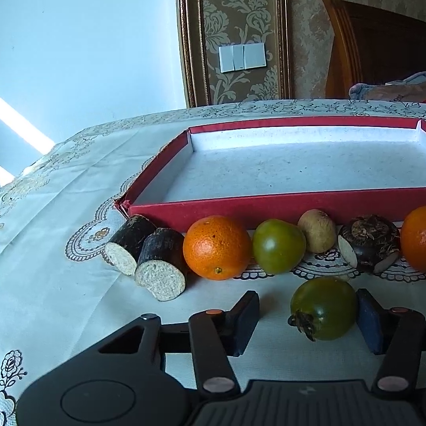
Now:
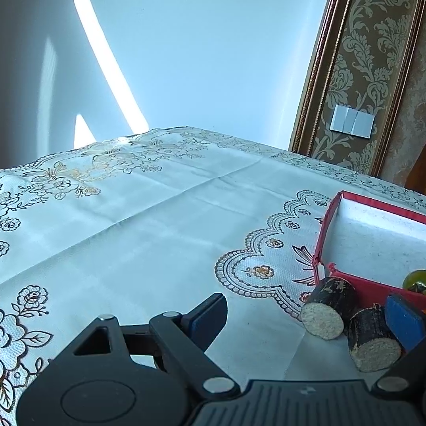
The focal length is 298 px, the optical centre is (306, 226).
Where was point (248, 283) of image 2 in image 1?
[86, 249]
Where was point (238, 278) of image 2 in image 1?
[81, 247]
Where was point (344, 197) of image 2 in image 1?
[192, 133]
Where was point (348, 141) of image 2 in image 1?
[245, 76]
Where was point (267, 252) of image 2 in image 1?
[110, 215]
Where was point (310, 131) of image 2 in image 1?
[201, 81]
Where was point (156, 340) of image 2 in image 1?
on the gripper
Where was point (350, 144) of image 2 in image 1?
[248, 79]
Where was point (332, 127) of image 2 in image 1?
[222, 70]
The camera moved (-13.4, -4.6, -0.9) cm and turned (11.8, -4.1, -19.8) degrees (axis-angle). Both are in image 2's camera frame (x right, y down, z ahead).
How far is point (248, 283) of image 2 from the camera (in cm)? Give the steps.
Match in image 1: (86, 249)
Lens distortion: too large to triangulate
Depth by eye ~ 22.9 cm
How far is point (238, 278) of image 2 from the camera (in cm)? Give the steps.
Match in image 1: (81, 247)
Lens distortion: too large to triangulate
Depth by eye ~ 23.2 cm
